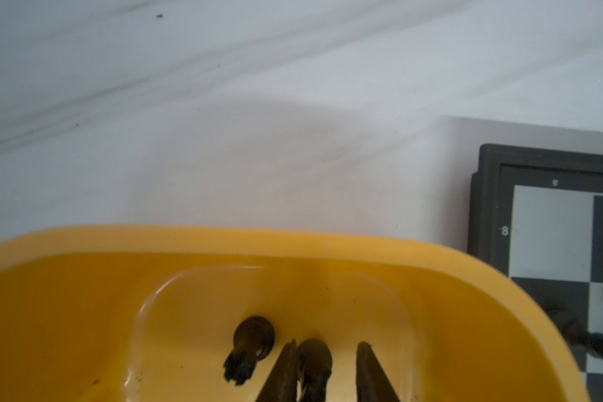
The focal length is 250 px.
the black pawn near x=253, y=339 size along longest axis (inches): 1.0
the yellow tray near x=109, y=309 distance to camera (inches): 3.8
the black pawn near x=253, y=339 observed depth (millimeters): 102
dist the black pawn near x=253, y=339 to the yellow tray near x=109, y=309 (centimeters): 5.6
